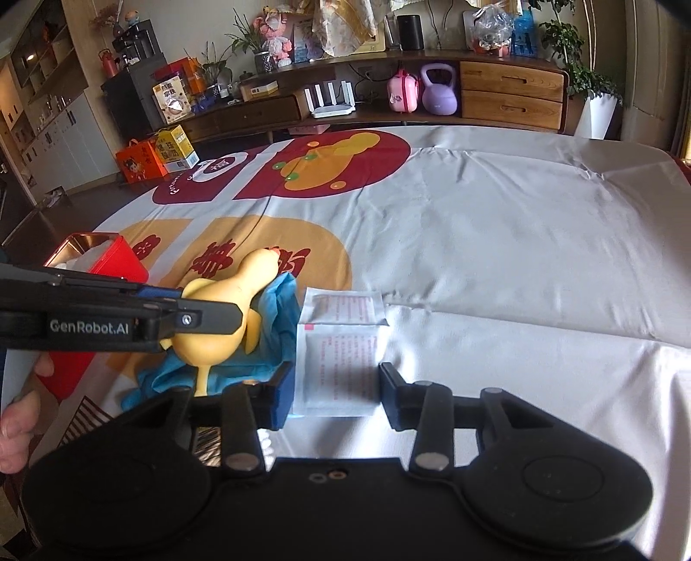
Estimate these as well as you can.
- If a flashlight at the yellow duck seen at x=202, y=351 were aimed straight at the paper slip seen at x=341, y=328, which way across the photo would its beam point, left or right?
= right
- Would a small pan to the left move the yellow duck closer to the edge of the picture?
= no
